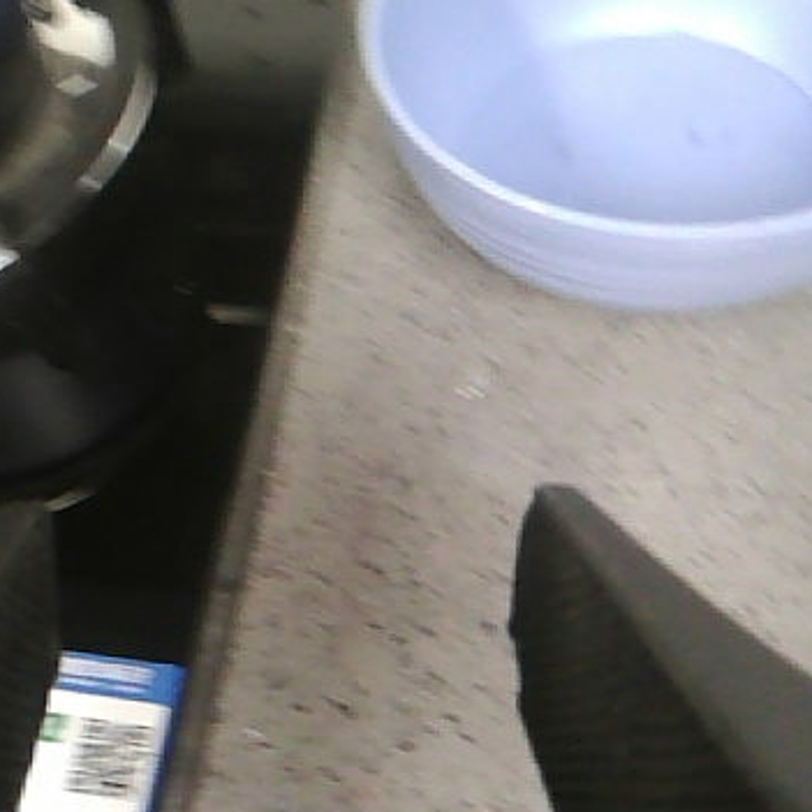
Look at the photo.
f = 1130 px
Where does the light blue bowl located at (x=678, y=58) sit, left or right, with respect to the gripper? right
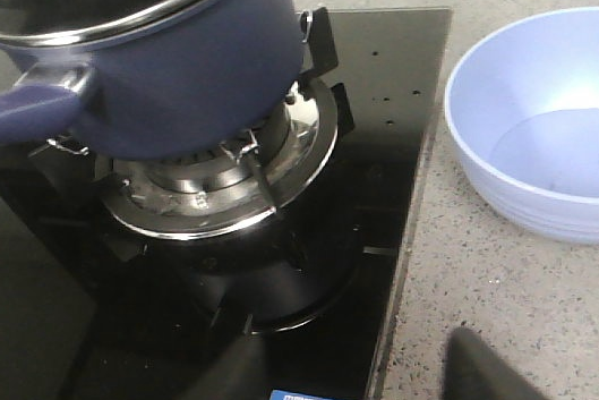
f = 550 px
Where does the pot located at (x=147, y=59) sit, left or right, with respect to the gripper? left
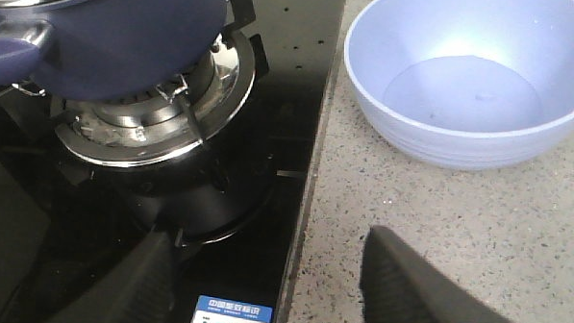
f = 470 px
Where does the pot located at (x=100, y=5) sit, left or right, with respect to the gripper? left
